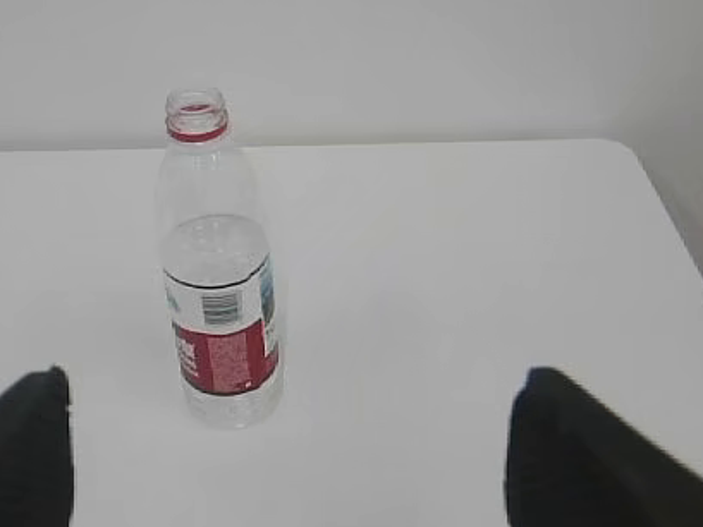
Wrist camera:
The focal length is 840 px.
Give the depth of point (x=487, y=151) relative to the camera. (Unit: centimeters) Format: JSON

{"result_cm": 76.3}

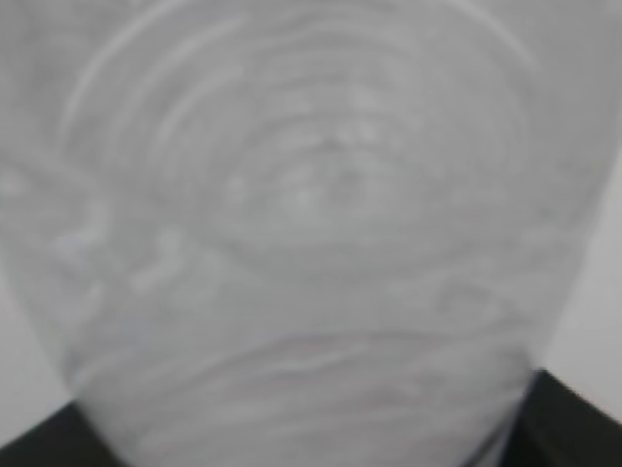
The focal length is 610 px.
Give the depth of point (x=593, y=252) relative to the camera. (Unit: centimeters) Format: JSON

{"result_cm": 30.9}

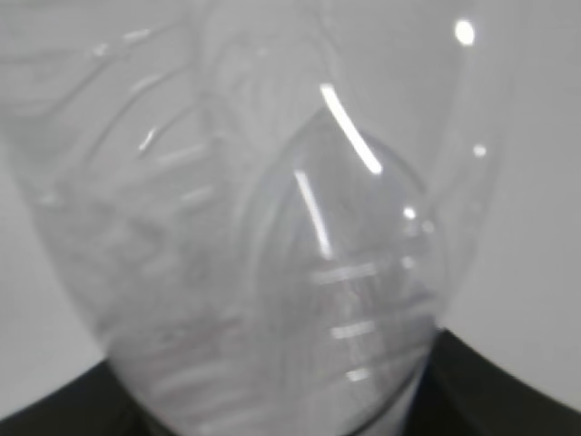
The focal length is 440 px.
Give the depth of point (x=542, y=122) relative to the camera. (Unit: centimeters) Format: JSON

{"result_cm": 32.1}

